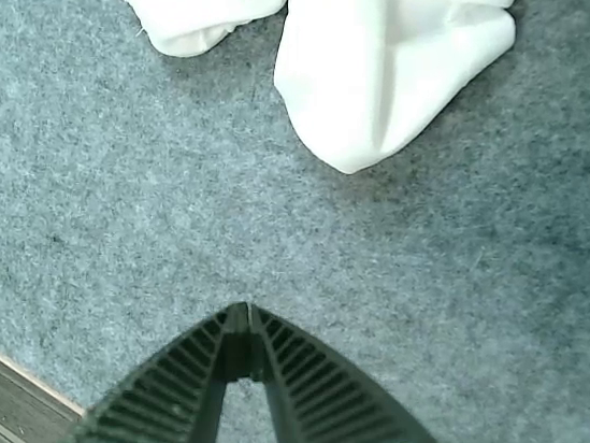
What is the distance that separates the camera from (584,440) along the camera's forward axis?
175mm

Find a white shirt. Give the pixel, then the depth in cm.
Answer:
[387, 61], 16.6 cm

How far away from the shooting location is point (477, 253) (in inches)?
7.19

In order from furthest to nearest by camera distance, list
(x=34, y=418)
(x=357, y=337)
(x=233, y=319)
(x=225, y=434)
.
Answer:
1. (x=34, y=418)
2. (x=225, y=434)
3. (x=357, y=337)
4. (x=233, y=319)

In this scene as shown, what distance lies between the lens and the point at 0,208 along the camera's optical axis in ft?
0.84

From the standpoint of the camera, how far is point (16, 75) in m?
0.25

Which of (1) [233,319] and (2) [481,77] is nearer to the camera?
(1) [233,319]

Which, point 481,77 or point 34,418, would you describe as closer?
point 481,77

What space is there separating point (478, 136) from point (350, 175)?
49 mm

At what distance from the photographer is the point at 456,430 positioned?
0.620ft

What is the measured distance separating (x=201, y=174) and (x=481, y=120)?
11.7 cm

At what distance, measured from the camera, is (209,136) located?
214mm

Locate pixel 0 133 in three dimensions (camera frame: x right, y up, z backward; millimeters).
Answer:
(-155, 46, -252)

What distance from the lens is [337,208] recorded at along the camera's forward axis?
0.20 m

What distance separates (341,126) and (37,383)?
21.6cm

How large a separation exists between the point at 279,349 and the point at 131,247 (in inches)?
5.59

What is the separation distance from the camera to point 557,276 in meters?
0.17

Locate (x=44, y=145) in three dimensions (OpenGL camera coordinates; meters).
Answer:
(-0.127, 0.038, -0.244)
